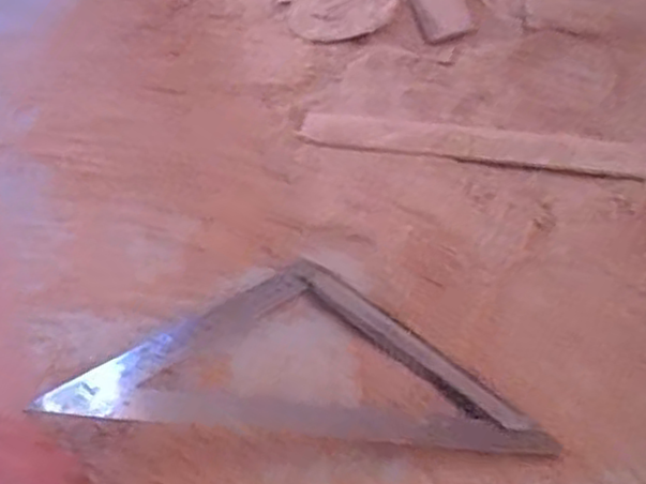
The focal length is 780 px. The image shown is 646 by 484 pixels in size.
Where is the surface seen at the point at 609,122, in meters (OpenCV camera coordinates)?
(0.232, -0.097, 0.628)

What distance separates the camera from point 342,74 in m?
0.683

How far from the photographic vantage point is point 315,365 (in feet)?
1.642

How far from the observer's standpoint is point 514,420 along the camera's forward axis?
18.29 inches

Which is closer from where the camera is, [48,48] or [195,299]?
[195,299]

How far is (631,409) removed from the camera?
18.71 inches

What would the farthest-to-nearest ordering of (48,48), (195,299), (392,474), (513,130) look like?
(48,48)
(513,130)
(195,299)
(392,474)

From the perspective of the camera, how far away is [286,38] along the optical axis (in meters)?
0.715

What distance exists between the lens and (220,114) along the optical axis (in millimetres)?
653

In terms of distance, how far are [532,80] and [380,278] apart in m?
0.249

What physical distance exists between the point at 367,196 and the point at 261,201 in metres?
0.079

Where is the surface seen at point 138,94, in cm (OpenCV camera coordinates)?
(-15.4, -12.3, 66.8)

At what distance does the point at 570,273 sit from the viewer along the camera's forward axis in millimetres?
536

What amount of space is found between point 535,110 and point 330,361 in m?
0.288

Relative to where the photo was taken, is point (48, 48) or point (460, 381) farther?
point (48, 48)

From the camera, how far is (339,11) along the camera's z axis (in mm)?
719

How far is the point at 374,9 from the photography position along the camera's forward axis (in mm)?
724

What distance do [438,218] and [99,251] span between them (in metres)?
0.244

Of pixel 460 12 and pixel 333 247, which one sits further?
pixel 460 12

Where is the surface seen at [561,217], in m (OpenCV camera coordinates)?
(0.177, -0.018, 0.573)

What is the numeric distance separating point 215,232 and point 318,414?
169mm

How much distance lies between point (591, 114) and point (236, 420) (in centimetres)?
38.3

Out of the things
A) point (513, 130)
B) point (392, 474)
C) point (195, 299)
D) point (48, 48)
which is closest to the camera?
point (392, 474)
